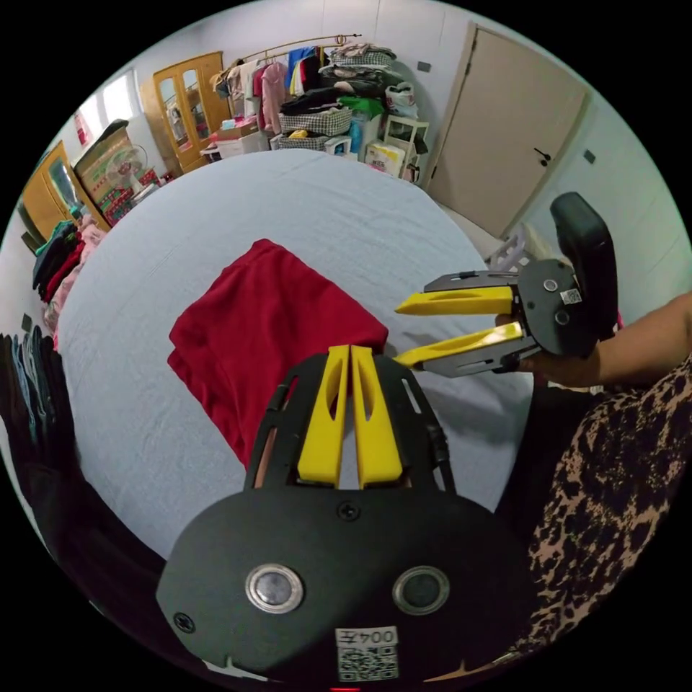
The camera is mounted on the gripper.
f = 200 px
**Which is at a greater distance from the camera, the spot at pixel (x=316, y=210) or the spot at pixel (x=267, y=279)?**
the spot at pixel (x=316, y=210)

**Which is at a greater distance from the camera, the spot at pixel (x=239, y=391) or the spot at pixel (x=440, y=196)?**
the spot at pixel (x=440, y=196)

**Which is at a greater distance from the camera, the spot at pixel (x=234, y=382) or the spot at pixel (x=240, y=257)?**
the spot at pixel (x=240, y=257)

